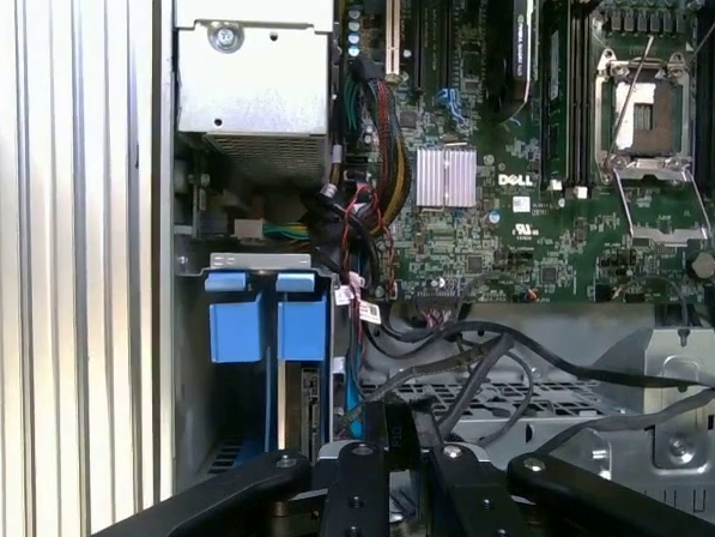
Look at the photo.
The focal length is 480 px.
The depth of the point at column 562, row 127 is 330 millimeters.
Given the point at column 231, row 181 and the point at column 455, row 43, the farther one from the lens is the point at column 455, row 43.
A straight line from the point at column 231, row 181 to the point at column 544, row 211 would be 233 millimeters long.
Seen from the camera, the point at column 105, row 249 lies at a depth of 353 millimeters.
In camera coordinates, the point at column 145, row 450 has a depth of 356 millimeters.
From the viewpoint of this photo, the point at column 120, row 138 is 355 millimeters away.
